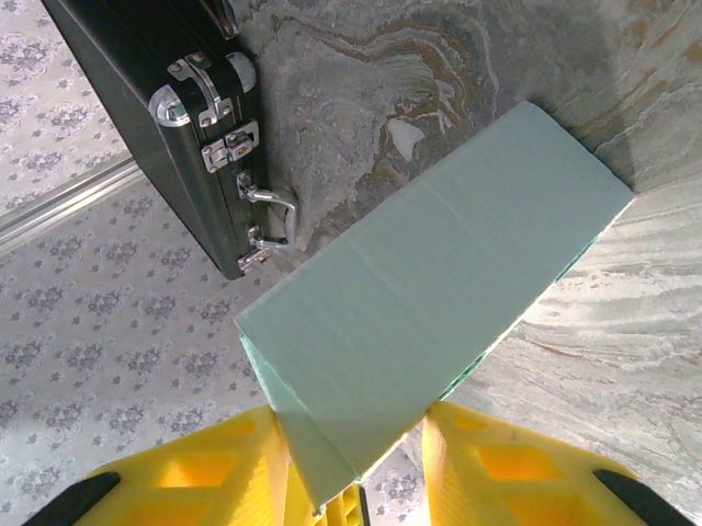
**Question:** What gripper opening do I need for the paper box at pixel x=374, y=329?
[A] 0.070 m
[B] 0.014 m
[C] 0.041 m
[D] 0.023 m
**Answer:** [C]

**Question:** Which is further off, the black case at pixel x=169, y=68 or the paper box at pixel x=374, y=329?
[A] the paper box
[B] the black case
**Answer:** [B]

